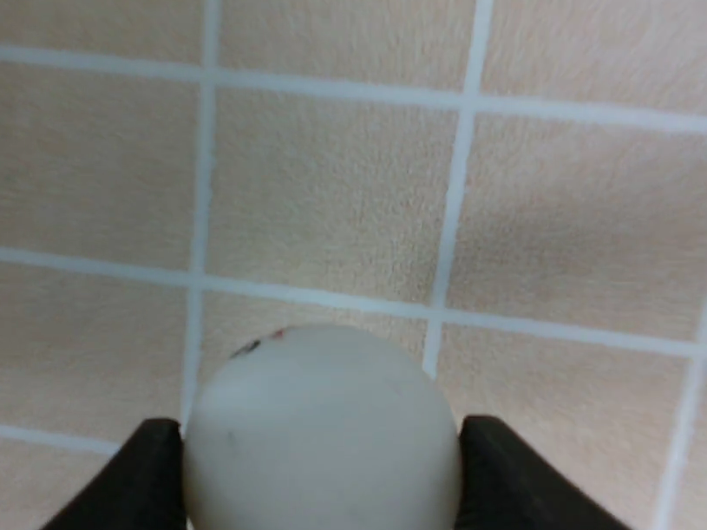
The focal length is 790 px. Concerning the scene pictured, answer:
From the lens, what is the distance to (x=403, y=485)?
0.315 feet

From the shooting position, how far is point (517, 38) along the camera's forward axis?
0.134m

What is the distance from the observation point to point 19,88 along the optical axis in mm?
143

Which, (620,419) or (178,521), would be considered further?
(620,419)

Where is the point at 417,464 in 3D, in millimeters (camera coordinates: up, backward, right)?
(-25, -98, 8)

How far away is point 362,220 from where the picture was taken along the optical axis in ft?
0.472

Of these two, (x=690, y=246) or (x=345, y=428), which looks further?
(x=690, y=246)

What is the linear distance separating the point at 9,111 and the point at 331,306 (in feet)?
0.232

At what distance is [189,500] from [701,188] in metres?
0.098

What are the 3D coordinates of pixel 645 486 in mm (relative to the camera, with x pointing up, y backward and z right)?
(-42, -153, 55)

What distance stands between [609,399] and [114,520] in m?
0.097

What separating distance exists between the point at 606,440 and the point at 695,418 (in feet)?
0.052

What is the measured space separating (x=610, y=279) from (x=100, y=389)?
100 millimetres

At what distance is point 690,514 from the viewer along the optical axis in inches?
6.03

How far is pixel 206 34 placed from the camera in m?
0.137

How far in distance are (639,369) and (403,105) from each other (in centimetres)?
6.4

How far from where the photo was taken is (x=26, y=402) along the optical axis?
0.159m

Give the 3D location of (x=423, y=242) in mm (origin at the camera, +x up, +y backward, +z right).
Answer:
(4, -144, 13)

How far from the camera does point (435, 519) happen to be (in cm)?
9.9

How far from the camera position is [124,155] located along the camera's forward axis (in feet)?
0.473
